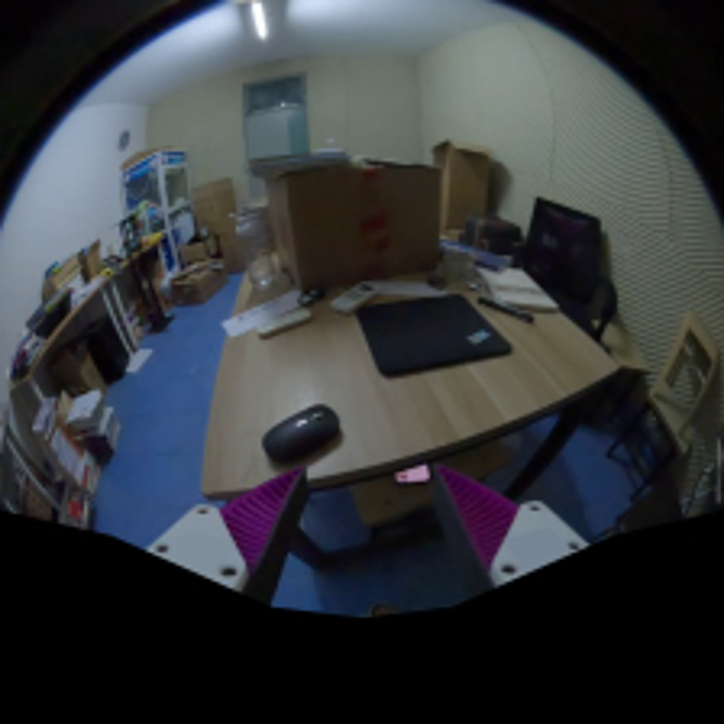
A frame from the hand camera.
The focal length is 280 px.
depth of the large cardboard box at pixel column 350, row 221
=> About 61.1 centimeters.
Depth estimate for the wooden table at pixel column 486, row 395, please.
=> About 39.2 centimeters.
Ranking the dark grey computer mouse at pixel column 302, row 428 and the point at column 531, row 541 by distance from the camera, which comes out farther?
=> The dark grey computer mouse at pixel column 302, row 428.
Let me know the depth of the point at column 328, row 599.
=> About 65.6 centimeters.
Please tell me the depth of the monitor at pixel column 567, row 256 as seen from the camera.
=> About 119.4 centimeters.
